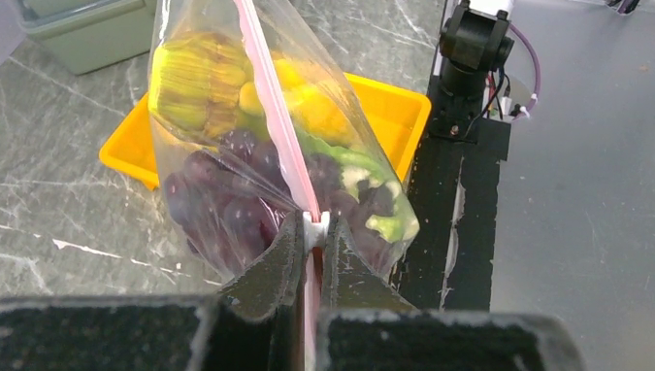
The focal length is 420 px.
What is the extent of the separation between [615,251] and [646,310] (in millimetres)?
72

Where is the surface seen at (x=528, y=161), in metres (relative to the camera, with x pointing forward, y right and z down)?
(0.567, 0.278, -0.033)

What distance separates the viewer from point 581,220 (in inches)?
20.57

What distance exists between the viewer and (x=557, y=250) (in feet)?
1.660

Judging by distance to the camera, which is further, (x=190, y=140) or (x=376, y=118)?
(x=376, y=118)

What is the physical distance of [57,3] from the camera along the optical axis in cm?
58.7

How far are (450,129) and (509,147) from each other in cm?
8.6

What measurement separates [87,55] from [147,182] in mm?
281

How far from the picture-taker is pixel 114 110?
25.60 inches

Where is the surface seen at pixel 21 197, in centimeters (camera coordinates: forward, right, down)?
(58.4, -42.1, 1.6)

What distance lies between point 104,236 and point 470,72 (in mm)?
531

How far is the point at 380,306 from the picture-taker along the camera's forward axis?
7.5 centimetres

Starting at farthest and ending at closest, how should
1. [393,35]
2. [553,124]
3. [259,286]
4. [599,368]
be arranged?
1. [393,35]
2. [553,124]
3. [599,368]
4. [259,286]

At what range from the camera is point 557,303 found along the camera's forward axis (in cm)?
47.7

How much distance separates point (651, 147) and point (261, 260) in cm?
66.9

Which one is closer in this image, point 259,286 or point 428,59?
point 259,286

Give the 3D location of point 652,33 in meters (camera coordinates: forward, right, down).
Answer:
(0.674, 0.547, -0.255)

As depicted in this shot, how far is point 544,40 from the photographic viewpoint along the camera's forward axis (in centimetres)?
67.6

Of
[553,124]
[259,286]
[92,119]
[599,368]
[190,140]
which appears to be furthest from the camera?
[92,119]

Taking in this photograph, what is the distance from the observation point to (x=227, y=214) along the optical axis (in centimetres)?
17.4

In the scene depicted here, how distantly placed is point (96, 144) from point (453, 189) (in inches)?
20.32

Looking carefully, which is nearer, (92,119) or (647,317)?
(647,317)

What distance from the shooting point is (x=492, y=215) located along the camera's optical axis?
1.740 feet
